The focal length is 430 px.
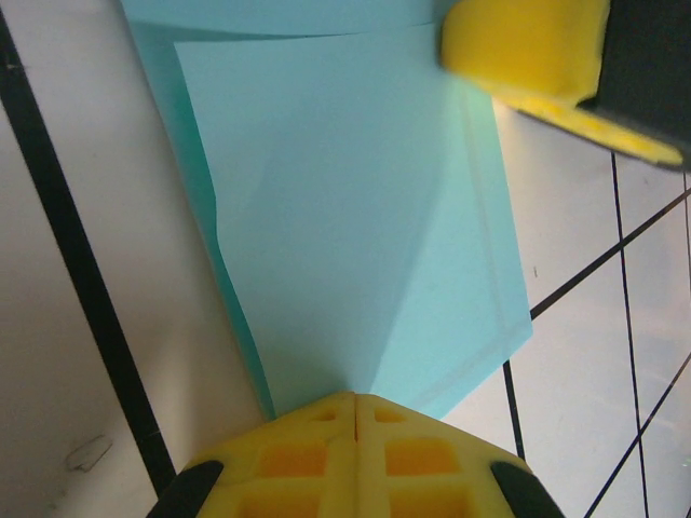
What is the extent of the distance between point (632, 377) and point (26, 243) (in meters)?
0.241

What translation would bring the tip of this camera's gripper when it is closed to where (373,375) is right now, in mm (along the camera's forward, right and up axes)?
(7, 6, 7)

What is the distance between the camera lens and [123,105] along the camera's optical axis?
0.066 meters

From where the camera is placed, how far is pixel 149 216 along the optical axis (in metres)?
0.069

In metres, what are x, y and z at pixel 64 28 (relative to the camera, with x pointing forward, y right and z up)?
(0.061, -0.041, 0.034)

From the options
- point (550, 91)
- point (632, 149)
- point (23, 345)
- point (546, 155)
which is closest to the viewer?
point (23, 345)

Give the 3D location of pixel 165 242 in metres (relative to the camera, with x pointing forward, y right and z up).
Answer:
(0.071, -0.030, 0.003)

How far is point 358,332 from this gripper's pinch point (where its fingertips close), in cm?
1.8

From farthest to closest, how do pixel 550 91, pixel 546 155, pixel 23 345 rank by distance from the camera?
pixel 546 155, pixel 550 91, pixel 23 345

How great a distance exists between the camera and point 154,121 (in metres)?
0.069

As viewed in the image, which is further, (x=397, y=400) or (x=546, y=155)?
(x=546, y=155)

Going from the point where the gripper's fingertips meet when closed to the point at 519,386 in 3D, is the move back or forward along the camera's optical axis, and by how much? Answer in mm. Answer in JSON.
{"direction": "forward", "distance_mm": 47}

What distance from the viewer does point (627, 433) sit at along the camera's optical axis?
203mm

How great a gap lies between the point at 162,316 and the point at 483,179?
0.095 meters

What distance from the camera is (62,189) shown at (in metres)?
0.062

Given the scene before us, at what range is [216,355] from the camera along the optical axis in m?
0.077

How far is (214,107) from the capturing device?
0.075 meters

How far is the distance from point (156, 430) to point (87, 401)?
0.040 feet

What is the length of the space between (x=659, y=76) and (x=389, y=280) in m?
0.069

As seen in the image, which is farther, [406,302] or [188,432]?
[406,302]

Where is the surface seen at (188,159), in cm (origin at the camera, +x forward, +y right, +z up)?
(7.3, -2.7, 1.8)

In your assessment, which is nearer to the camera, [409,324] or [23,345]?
[23,345]

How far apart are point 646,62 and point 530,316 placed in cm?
8.4

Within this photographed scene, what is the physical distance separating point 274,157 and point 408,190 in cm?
3.7

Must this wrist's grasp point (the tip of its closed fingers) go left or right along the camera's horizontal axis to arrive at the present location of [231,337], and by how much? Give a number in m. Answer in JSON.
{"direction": "left", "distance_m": 0.022}

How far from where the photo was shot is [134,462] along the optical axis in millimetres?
69

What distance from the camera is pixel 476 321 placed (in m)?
0.125
